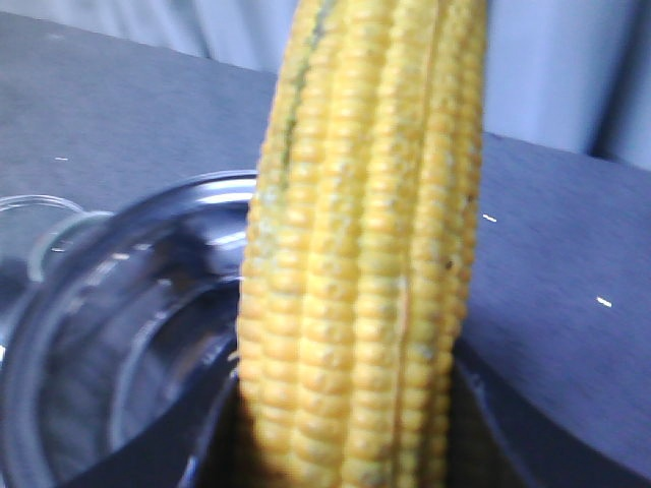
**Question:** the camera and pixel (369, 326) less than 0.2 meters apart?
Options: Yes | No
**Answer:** Yes

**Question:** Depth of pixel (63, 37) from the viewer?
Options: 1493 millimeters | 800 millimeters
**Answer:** 800 millimeters

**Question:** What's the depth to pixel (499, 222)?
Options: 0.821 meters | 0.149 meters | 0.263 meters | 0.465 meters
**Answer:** 0.465 meters

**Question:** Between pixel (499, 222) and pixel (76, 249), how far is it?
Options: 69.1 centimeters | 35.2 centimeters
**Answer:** 35.2 centimeters

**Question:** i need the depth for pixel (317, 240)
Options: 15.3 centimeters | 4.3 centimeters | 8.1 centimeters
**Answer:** 8.1 centimeters

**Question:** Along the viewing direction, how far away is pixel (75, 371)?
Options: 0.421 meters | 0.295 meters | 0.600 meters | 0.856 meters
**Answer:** 0.295 meters

